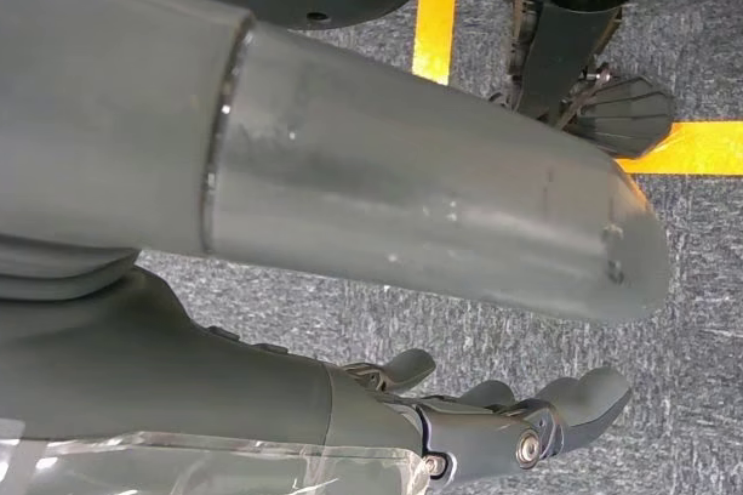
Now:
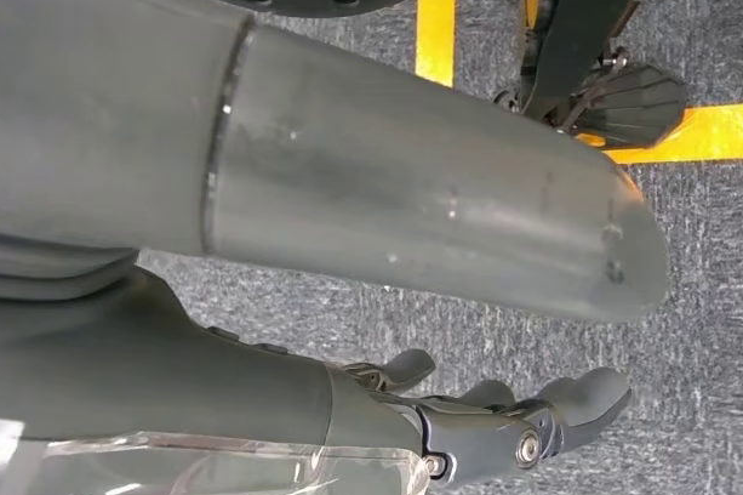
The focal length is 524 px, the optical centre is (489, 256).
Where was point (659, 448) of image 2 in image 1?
[627, 453]
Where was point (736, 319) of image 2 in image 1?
[709, 332]
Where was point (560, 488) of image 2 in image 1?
[529, 486]
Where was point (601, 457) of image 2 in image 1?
[570, 459]
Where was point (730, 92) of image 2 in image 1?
[717, 109]
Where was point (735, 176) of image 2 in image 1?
[717, 192]
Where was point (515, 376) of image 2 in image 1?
[492, 374]
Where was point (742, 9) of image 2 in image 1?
[734, 27]
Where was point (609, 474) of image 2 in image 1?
[576, 475]
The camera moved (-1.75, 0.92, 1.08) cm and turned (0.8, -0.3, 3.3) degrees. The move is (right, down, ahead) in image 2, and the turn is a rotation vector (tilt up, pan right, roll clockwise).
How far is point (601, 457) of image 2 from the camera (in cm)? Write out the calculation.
Match in image 1: (570, 459)
Lens distortion: small
With the camera's turn undone = (570, 459) rotated by (-0.8, 0.3, -3.3) degrees = (585, 463)
Disparity in x = 585 - 601 = -16 px
Pixels from centre = 585 - 489 = 96 px
Depth = (focal length * move right - pixels from centre * move ahead) / disparity = (524 * (-1.75) - 96 * 1.08) / (-16) = (-917 - 103.68) / (-16) = -1020.68 / (-16) = 63.8 cm
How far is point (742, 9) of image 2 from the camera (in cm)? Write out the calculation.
Match in image 1: (734, 27)
Lens distortion: small
With the camera's turn undone = (734, 27) rotated by (-0.8, 0.3, -3.3) degrees = (722, 21)
Disparity in x = 722 - 742 = -20 px
Pixels from centre = 722 - 489 = 233 px
Depth = (focal length * move right - pixels from centre * move ahead) / disparity = (524 * (-1.75) - 233 * 1.08) / (-20) = (-917 - 251.64) / (-20) = -1168.64 / (-20) = 58.4 cm
